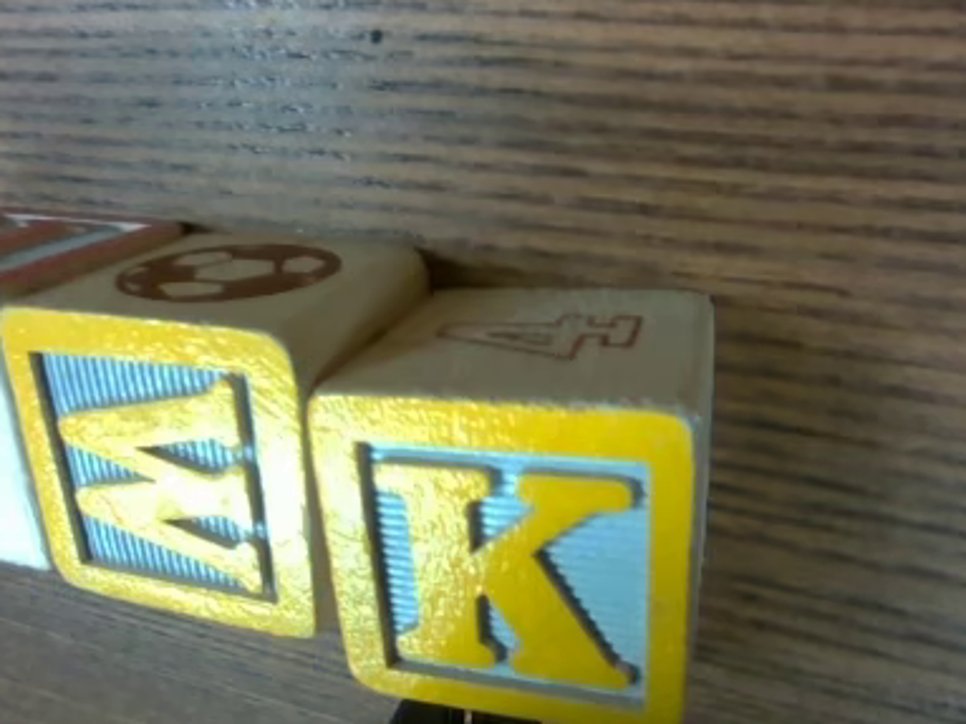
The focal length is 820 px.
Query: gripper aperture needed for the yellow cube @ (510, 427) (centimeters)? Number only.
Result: 2.9
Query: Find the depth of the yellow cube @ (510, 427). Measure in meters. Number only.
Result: 0.059
